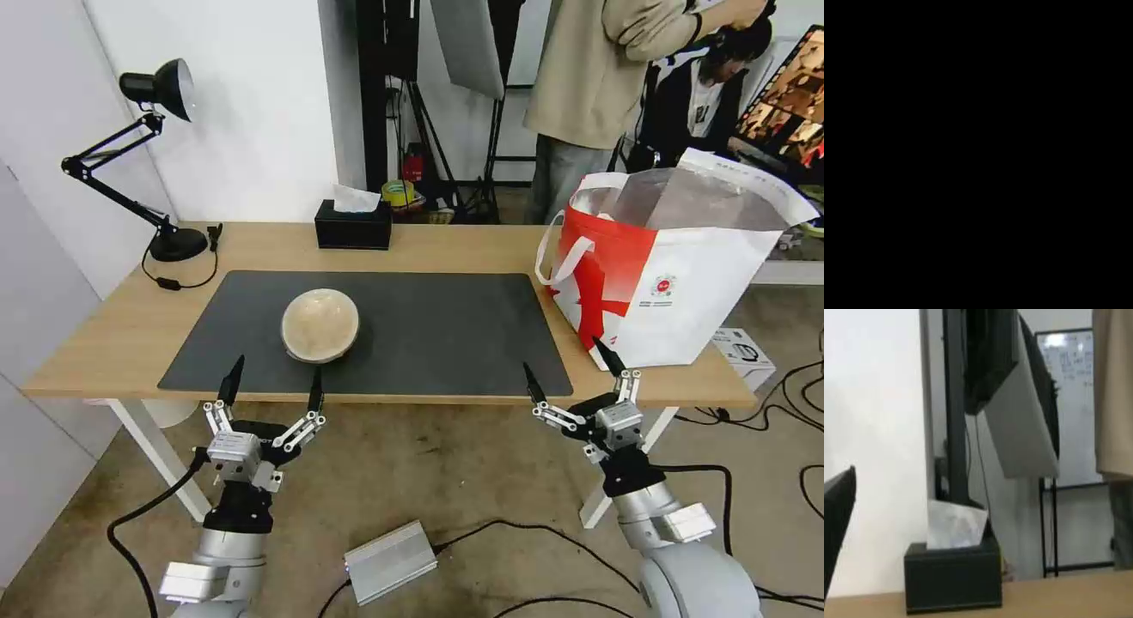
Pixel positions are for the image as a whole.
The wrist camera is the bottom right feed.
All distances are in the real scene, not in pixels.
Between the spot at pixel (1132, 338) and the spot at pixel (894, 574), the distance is 1.0 meters.
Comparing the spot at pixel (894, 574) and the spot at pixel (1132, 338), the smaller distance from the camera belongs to the spot at pixel (894, 574).
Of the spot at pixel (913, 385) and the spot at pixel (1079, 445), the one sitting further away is the spot at pixel (1079, 445).
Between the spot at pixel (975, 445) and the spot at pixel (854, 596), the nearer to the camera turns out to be the spot at pixel (854, 596).
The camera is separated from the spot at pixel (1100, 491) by 3.1 meters.
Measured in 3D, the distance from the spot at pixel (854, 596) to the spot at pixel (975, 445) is 2.4 meters.
